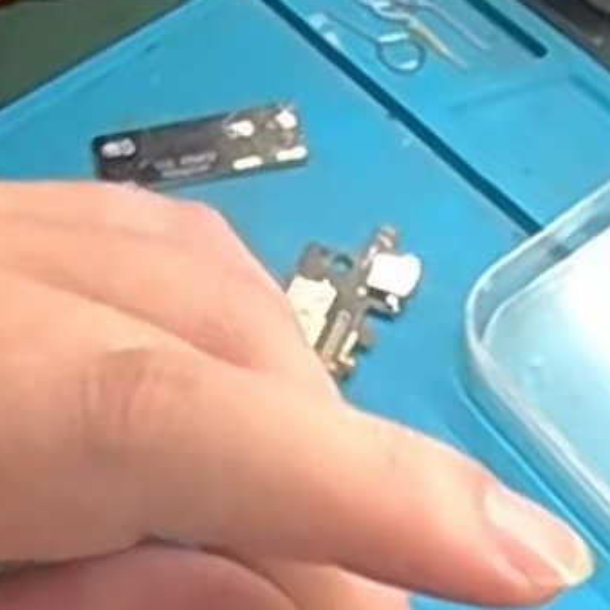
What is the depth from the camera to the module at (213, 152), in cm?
30.2
